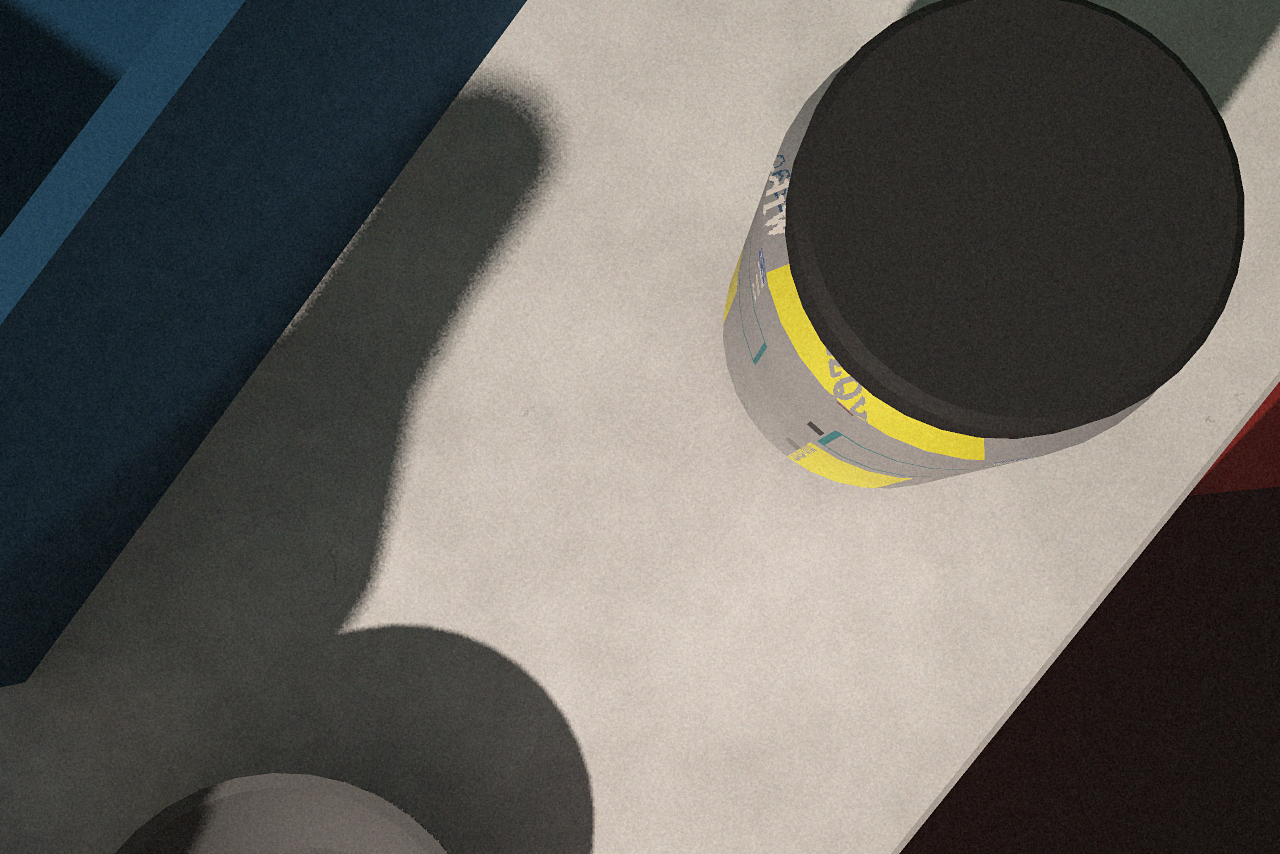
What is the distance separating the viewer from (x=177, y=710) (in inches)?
12.82

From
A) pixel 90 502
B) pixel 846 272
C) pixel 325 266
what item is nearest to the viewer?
pixel 846 272

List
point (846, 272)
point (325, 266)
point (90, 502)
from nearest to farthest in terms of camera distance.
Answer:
point (846, 272) < point (90, 502) < point (325, 266)

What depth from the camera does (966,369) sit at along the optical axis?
0.206 meters

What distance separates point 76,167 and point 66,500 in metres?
0.089

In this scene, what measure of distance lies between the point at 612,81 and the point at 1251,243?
0.516 feet

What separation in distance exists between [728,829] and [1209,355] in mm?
158

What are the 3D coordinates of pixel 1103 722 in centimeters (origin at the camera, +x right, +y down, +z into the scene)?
(32.8, 20.9, 100.0)

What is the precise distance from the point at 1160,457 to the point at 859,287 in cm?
15.7

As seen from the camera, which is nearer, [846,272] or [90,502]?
[846,272]

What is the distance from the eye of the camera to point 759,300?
24.2 centimetres

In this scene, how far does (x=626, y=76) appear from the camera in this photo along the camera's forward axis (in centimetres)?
33.9

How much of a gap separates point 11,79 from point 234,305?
0.096m

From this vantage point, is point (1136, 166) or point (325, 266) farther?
point (325, 266)

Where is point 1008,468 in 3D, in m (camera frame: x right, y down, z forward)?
(0.086, 0.010, 0.331)

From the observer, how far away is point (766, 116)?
339mm

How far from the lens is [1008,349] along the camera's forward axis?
206 millimetres

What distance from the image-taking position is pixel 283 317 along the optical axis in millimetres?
327

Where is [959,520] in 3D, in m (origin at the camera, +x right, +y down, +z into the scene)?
(0.075, 0.022, 0.330)

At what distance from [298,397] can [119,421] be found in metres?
0.059

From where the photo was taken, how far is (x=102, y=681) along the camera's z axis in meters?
0.326

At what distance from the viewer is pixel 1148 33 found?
0.694 ft
